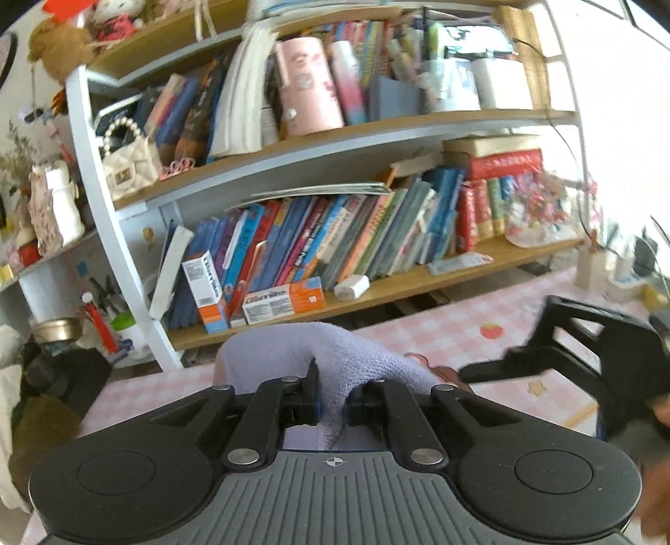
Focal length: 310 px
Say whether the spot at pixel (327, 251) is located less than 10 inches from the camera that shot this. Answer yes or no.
no
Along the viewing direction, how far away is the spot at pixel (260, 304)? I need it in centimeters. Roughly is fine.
54 centimeters
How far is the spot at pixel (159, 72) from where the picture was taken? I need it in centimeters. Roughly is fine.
45 centimeters
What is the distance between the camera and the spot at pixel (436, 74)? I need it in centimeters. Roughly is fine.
38 centimeters
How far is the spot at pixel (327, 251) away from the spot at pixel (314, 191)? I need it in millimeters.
129 millimeters
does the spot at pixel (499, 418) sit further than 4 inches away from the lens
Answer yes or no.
no
